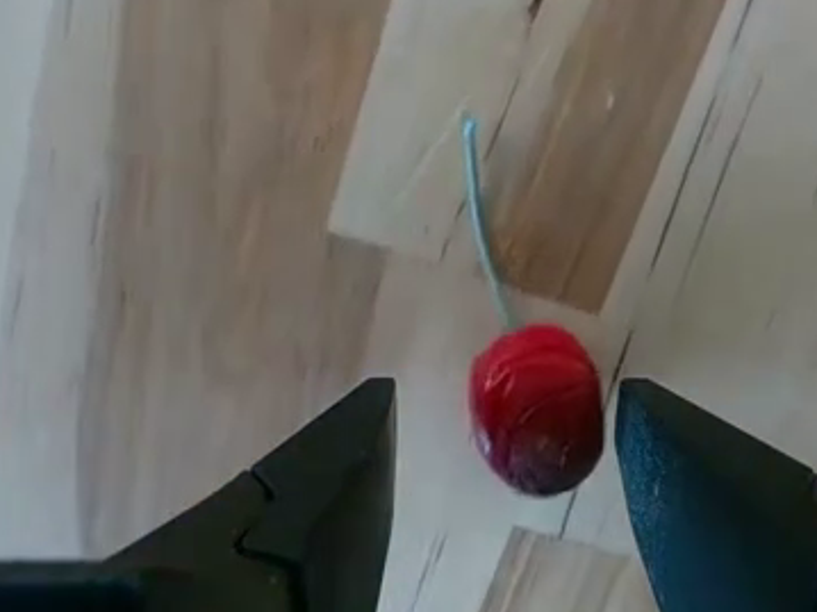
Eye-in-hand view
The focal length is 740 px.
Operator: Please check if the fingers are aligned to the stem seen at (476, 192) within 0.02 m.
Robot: No
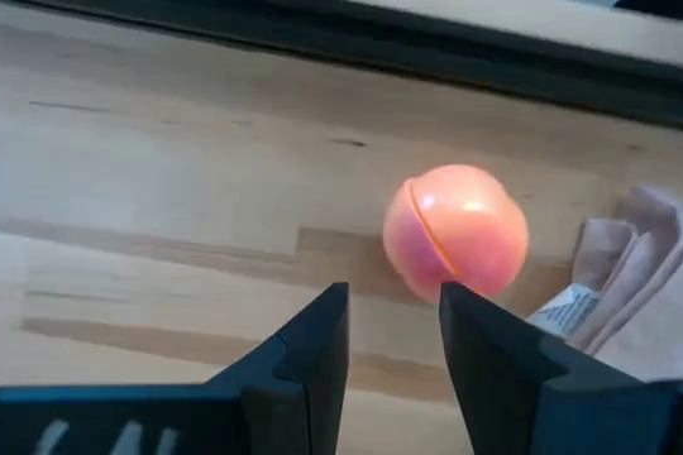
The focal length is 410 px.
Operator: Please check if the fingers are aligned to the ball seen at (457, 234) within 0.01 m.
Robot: No
